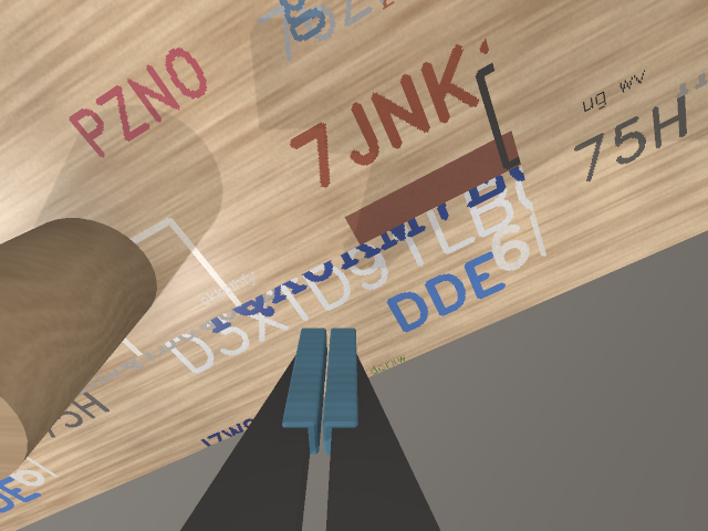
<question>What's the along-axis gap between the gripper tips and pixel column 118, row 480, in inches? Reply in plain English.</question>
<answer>Only counting the approach direction, pixel column 118, row 480 is forward of the fingertip plane by 0.7 in.</answer>
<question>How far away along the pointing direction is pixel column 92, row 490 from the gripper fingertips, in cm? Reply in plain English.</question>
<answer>The gripper's remaining advance to be level with pixel column 92, row 490 is 1.6 cm.</answer>
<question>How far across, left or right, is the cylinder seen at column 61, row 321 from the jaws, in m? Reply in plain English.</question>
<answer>Lining my fingers up with the cylinder seen at column 61, row 321 takes a sideways move of 0.051 m to the left.</answer>
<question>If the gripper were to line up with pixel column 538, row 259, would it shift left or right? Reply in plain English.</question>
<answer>Pixel column 538, row 259 is positioned to the gripper's right.</answer>
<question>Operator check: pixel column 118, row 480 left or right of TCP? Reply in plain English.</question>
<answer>The lateral correction needed for pixel column 118, row 480 is to the left.</answer>
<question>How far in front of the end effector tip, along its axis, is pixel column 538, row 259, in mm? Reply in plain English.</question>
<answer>Along the gripper's pointing direction, pixel column 538, row 259 lies ahead of the fingertips by 27 mm.</answer>
